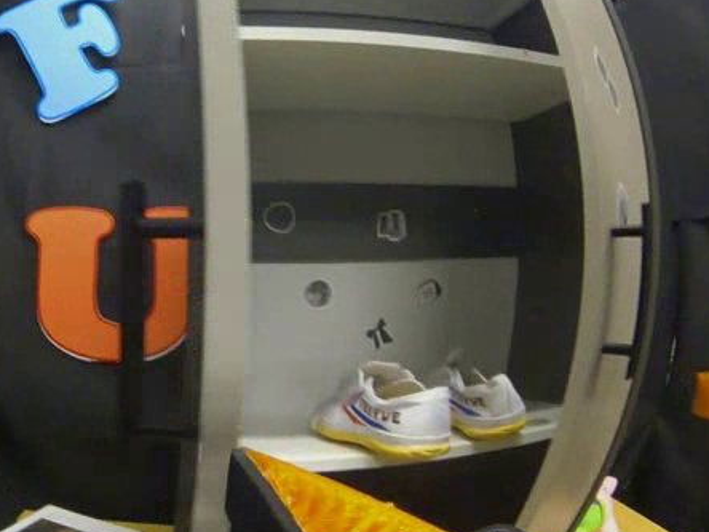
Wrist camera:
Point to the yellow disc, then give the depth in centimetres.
I don't see a yellow disc.
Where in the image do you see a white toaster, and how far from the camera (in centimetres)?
I don't see a white toaster.
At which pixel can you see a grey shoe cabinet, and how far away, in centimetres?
396,138, 77.4 centimetres
